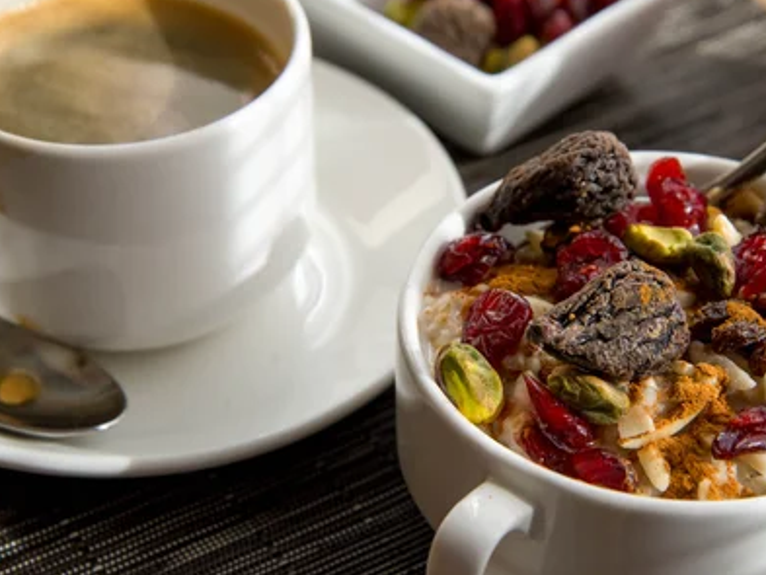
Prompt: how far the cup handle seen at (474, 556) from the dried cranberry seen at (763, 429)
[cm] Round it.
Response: About 6 cm.

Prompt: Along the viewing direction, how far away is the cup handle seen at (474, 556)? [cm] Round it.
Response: About 39 cm.

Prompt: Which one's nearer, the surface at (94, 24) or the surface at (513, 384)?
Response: The surface at (513, 384).

